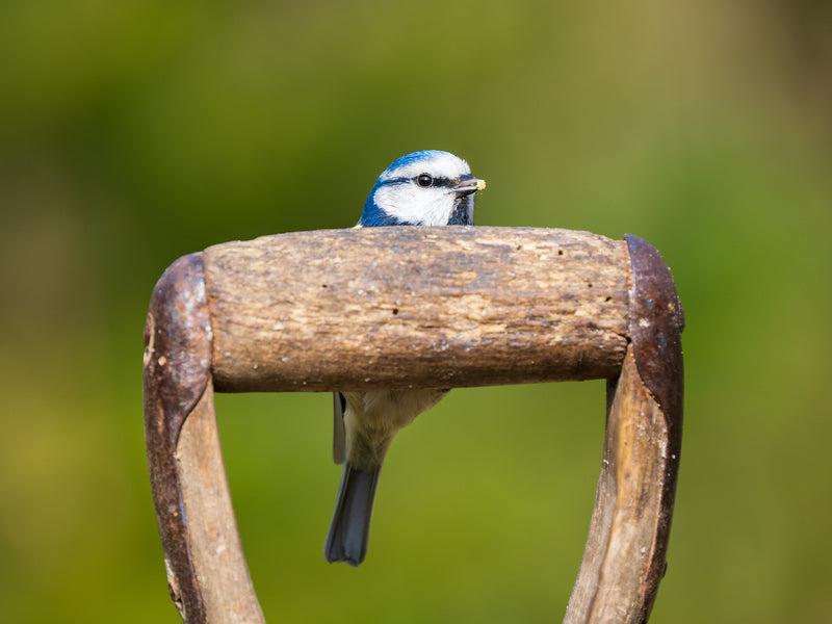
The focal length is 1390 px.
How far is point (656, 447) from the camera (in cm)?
30.8
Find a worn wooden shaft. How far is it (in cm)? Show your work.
Position in the image: (415, 308)
Edges: (212, 314), (627, 302)
Size in the image = sqrt((627 - 212)^2 + (314 - 302)^2) = 415 px
Actual size: about 9.1 cm
Depth = focal length * actual size / size in the image = 1390 * 9.1 / 415 = 30.5 cm
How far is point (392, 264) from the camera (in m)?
0.304
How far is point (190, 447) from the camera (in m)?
0.299
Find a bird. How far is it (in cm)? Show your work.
Position in the image: (389, 409)
Edges: (342, 559), (436, 150)
Size in the image = sqrt((436 - 342)^2 + (559 - 150)^2) = 420 px
Actual size: about 12.2 cm
Depth = focal length * actual size / size in the image = 1390 * 12.2 / 420 = 40.4 cm
